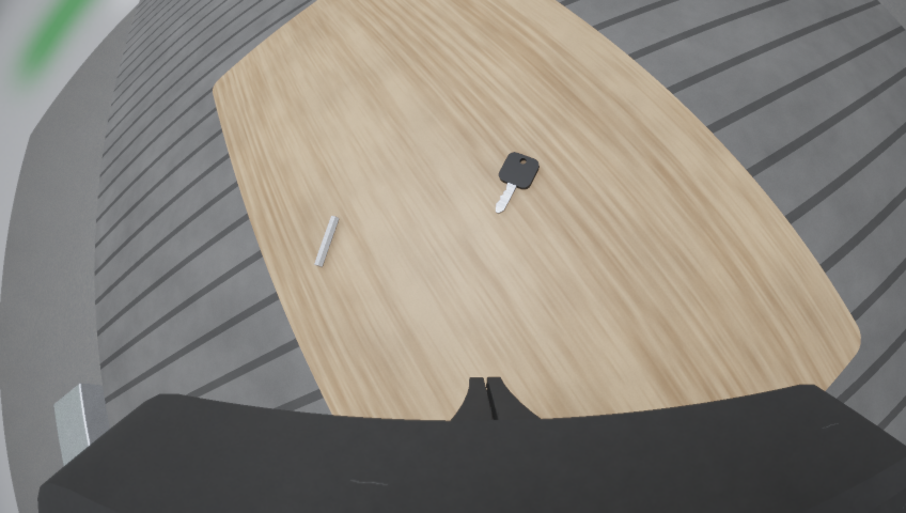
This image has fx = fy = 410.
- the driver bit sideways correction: left by 9.2 cm
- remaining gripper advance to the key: 12.3 cm
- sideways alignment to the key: right by 2.6 cm
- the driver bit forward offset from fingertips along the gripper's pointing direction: 13.6 cm
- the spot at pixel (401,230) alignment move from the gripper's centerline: left by 4.2 cm and up by 3.4 cm
